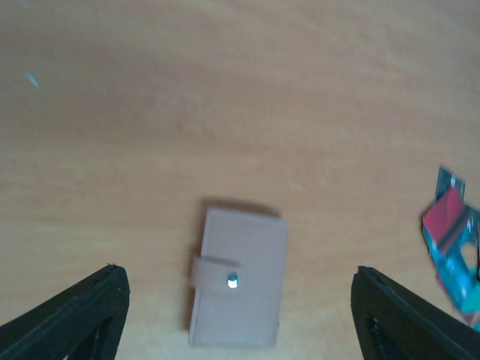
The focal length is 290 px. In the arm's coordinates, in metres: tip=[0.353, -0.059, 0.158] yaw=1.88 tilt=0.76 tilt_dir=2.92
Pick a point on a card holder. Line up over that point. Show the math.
Card holder: pixel (238, 268)
Spot straight below the gripper: (157, 251)
Error right in the picture: about 0.061 m
Error up in the picture: about -0.012 m
Picture right, in the arm's axes = (cos(yaw), sin(yaw)) = (cos(1.88), sin(1.88)) = (-0.304, 0.953)
Picture up, in the arm's axes = (-sin(yaw), cos(yaw)) = (-0.953, -0.304)
Move = error right * picture right + error up * picture up = 0.061 * (-0.304, 0.953) + (-0.012) * (-0.953, -0.304) = (-0.007, 0.062) m
Goal = tip + move = (0.353, -0.059) + (-0.007, 0.062) = (0.346, 0.003) m
Length of the move = sqrt((-0.007)^2 + 0.062^2) = 0.062 m
Lined up to begin with (within 0.02 m)? 0.062 >= 0.02, so no
